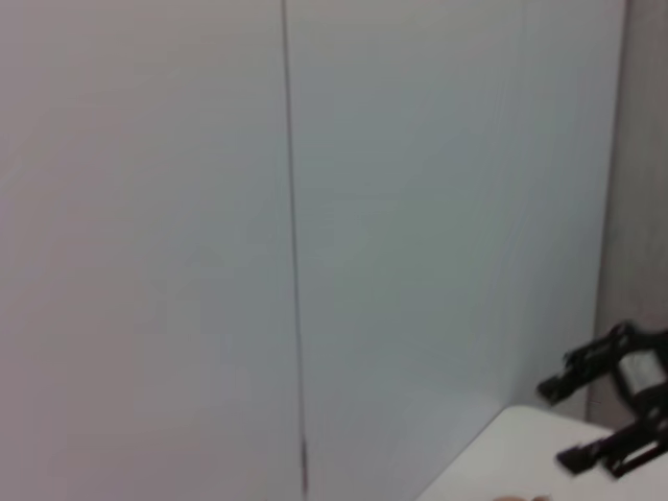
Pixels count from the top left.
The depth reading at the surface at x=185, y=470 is 398 millimetres.
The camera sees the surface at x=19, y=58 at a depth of 280 millimetres.
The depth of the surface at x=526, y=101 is 717 millimetres.
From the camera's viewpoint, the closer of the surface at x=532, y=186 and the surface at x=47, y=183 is the surface at x=47, y=183.
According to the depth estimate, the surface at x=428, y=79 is 547 millimetres from the camera.
